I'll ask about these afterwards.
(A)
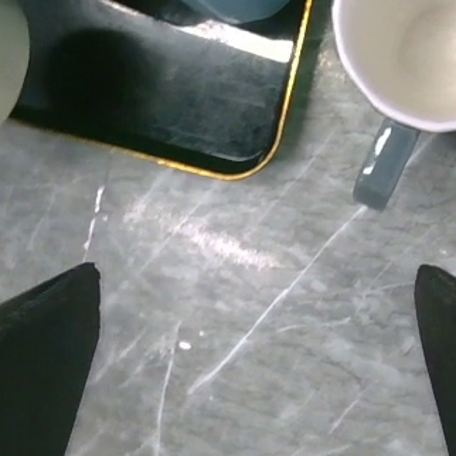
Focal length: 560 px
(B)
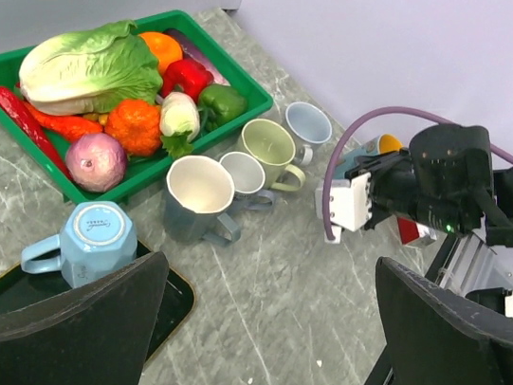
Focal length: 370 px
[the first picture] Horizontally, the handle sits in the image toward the right.
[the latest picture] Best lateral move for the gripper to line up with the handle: left.
